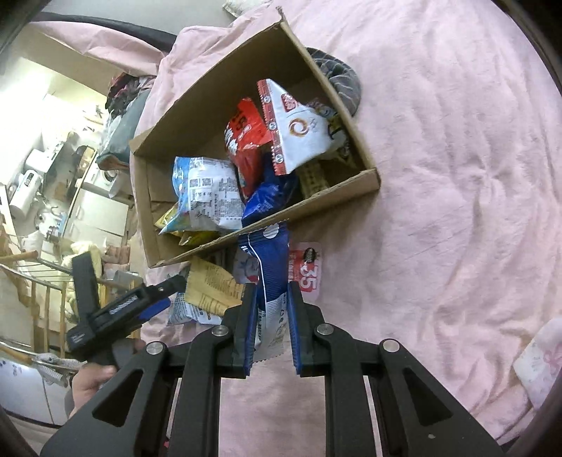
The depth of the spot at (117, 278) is 1.34 meters.
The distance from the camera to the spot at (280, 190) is 0.20 meters.
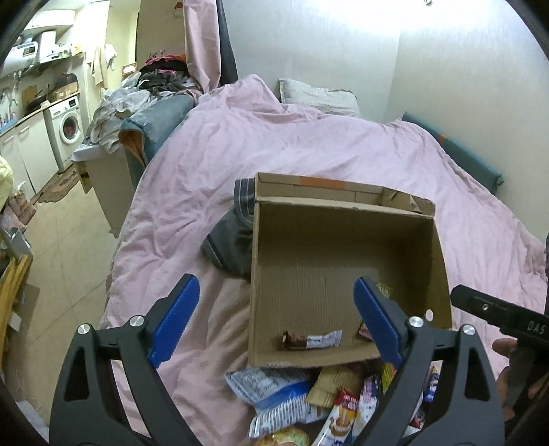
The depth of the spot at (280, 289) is 0.30 meters.
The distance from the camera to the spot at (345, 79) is 1.35 meters.
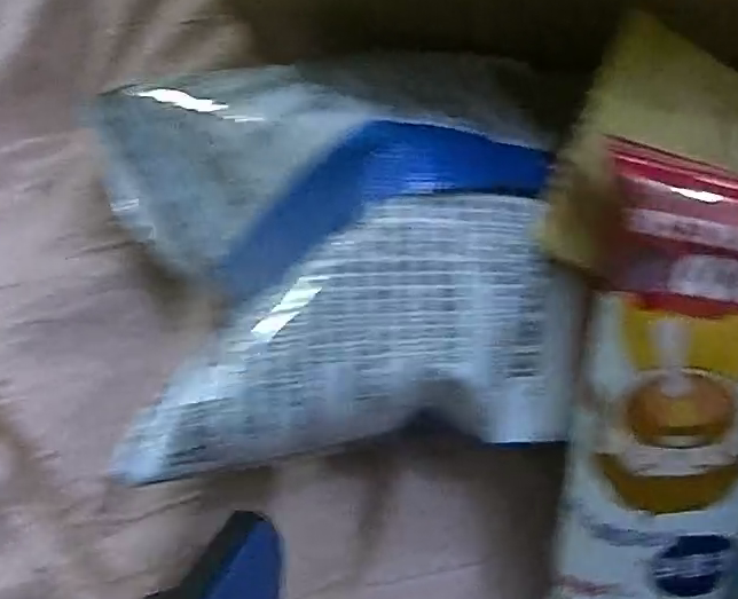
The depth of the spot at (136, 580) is 0.14 meters.
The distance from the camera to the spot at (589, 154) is 0.12 meters.
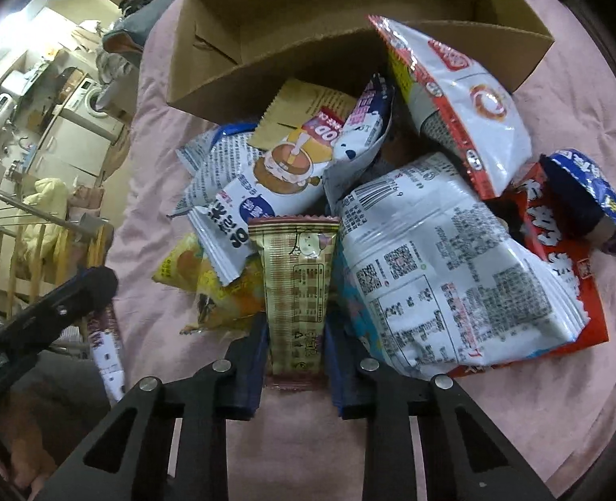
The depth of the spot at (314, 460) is 0.11 meters.
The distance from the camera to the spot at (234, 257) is 0.10 meters.
